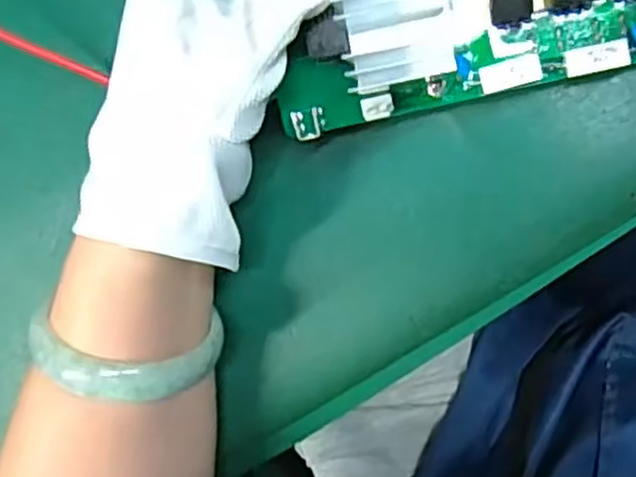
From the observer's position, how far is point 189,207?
246 mm

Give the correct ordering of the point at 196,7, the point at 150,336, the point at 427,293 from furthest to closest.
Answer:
the point at 427,293, the point at 150,336, the point at 196,7

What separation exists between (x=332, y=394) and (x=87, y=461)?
0.326 ft

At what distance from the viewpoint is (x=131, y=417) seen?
276mm

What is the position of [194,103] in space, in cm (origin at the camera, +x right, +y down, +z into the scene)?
(-3.9, -4.5, 23.9)

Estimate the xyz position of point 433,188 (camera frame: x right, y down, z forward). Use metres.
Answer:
(0.049, -0.021, 0.295)

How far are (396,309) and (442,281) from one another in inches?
0.94

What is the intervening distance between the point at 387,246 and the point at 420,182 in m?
0.031

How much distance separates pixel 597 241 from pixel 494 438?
169 mm

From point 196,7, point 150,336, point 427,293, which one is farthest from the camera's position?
point 427,293

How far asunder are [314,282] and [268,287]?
0.068 ft

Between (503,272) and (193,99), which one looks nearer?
(193,99)

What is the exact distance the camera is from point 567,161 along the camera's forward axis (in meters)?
0.279

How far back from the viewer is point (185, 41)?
9.36 inches

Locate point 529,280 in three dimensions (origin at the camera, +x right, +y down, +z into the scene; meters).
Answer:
(0.088, 0.017, 0.291)

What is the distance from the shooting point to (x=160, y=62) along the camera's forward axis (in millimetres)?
241

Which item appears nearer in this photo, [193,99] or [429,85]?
[193,99]

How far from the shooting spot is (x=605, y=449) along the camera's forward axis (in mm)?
357

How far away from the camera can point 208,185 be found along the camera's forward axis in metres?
0.247

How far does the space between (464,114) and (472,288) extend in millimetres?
73

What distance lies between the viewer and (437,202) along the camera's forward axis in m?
0.294

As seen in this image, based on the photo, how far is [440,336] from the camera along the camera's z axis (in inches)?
11.96

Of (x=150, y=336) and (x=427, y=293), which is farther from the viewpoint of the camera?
(x=427, y=293)
